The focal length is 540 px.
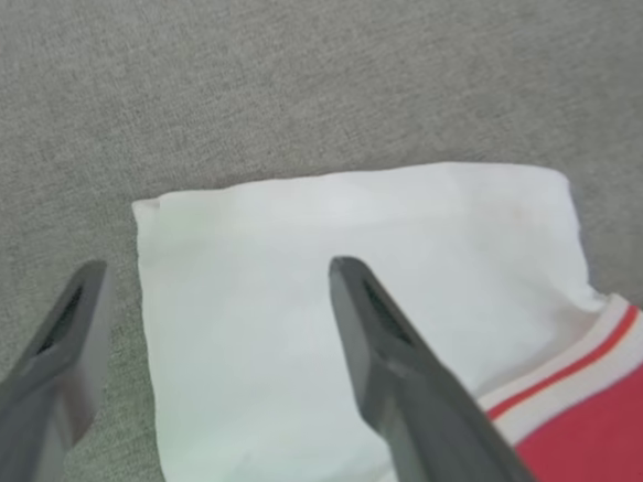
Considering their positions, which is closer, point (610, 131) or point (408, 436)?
point (408, 436)

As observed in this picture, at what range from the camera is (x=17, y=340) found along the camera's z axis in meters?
0.183

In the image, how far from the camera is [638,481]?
198 mm

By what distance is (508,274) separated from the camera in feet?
0.689

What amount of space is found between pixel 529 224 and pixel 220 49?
14.0 cm

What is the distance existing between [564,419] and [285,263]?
107mm

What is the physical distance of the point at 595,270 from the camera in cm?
21.5

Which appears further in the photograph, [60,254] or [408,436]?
[60,254]

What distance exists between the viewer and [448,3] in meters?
0.235

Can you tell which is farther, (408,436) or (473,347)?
(473,347)

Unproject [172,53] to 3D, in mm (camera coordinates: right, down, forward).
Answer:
(-62, -80, 216)

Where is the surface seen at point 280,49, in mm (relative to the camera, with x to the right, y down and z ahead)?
(-17, -81, 222)

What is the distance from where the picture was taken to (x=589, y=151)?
0.743 feet

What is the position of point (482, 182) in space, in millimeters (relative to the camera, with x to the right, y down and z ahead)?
(60, -23, 217)

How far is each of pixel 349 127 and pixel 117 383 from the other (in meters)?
0.130

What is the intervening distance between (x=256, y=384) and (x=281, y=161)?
0.272 ft

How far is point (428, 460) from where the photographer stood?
0.232 feet

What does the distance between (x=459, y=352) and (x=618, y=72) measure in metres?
0.137

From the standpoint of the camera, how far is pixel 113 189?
19.9 cm

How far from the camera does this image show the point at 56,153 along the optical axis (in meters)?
0.200

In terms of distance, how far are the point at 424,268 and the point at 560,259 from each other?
0.165ft
